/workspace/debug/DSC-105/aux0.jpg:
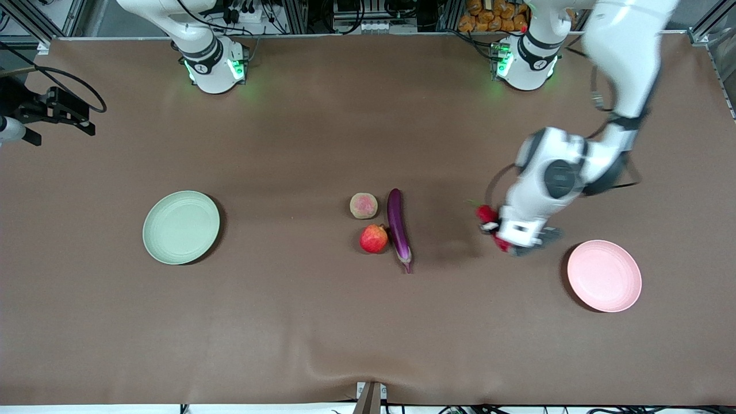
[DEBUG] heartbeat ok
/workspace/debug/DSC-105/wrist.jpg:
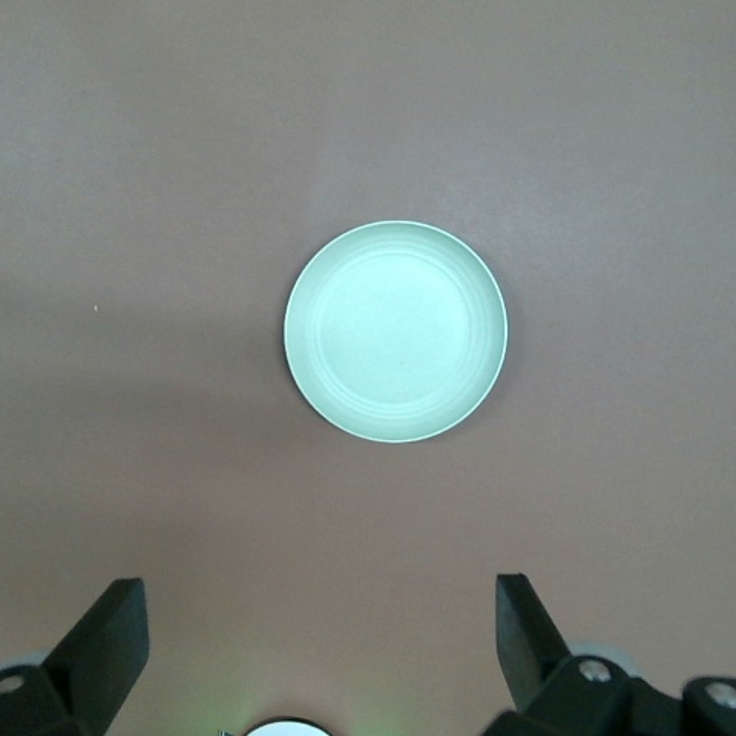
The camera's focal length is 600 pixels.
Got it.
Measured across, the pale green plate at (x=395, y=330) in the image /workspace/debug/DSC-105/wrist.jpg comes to 226 mm.
